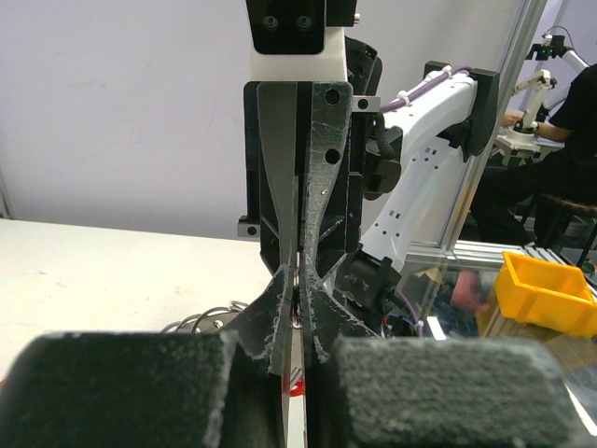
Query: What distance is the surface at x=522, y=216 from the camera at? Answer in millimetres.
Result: Depth: 1765 millimetres.
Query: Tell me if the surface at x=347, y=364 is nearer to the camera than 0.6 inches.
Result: No
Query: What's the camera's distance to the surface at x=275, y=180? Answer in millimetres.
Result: Maybe 187 millimetres.
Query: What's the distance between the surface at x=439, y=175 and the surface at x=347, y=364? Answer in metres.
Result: Straight line: 0.519 metres.
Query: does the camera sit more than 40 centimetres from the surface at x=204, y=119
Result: Yes
